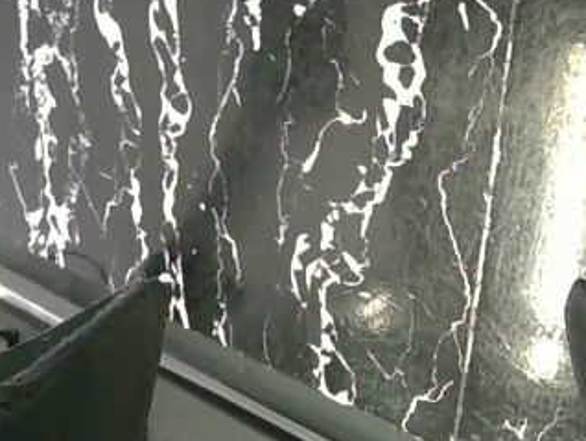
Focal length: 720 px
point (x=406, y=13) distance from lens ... 30.8 centimeters.
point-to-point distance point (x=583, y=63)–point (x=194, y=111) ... 22.6 centimeters.
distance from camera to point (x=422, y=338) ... 33.5 centimeters.
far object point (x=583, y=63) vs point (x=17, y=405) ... Point (x=583, y=63).
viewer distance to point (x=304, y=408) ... 40.2 centimeters.
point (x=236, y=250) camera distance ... 41.2 centimeters.
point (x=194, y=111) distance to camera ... 41.5 centimeters.
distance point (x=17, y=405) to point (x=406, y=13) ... 25.7 centimeters.
